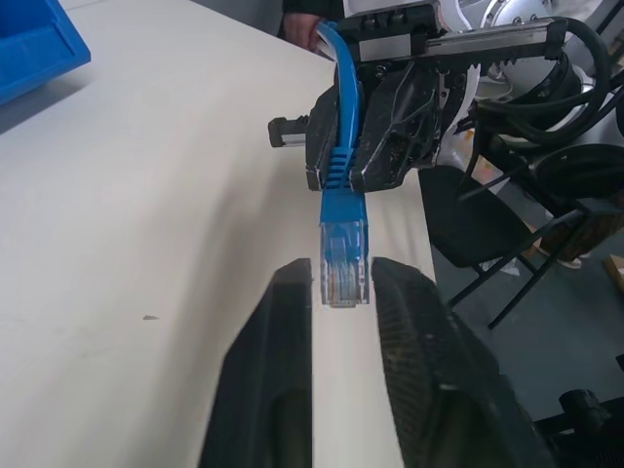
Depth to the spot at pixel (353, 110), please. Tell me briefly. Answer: Approximately 11.9cm.
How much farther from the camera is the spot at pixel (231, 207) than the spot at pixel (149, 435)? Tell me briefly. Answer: About 11.3cm.
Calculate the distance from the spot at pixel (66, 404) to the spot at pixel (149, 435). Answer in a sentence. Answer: My estimate is 3.3cm.
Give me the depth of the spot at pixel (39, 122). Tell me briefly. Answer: Approximately 24.6cm.
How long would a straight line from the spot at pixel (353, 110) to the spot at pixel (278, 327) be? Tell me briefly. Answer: Roughly 7.6cm in a straight line.
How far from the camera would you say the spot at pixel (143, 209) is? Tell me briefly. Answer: 22.8cm from the camera.
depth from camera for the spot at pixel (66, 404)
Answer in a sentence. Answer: It's 14.3cm away.
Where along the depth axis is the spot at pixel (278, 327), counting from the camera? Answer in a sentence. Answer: It's about 7.1cm away.
